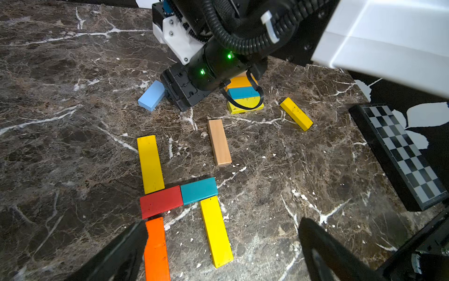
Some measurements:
Estimate the physical length of the yellow leg block at pixel (148, 155) from the picture. Round it. Spell it out. Answer: Nine centimetres.
1.8 centimetres wide hole, the stray yellow block at pixel (212, 218) pass or not
True or false? Answer: False.
Find the real distance, not the image one, between the light blue block at pixel (152, 97) and the yellow leg block at pixel (148, 155). Round it. Spell it out. Answer: Eleven centimetres.
